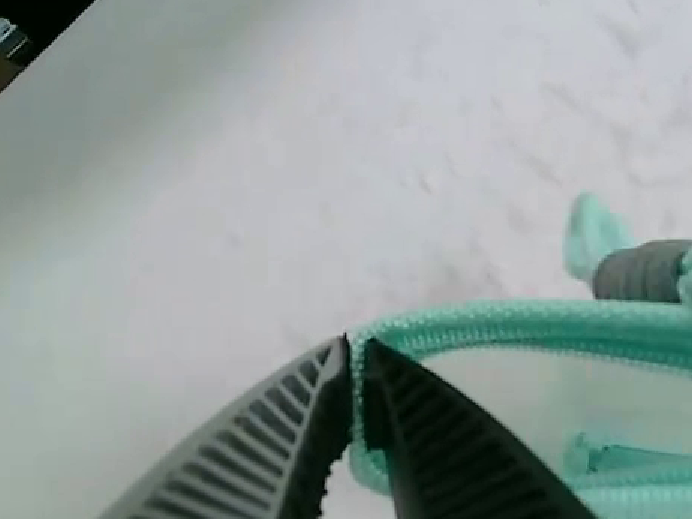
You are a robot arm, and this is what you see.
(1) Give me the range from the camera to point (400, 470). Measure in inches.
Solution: 4.0 in
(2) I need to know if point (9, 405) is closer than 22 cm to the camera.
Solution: no
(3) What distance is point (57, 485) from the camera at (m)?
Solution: 0.386 m
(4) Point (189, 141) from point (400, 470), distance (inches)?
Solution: 12.6 in
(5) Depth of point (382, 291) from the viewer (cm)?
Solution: 33.5 cm
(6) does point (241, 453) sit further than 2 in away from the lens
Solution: yes
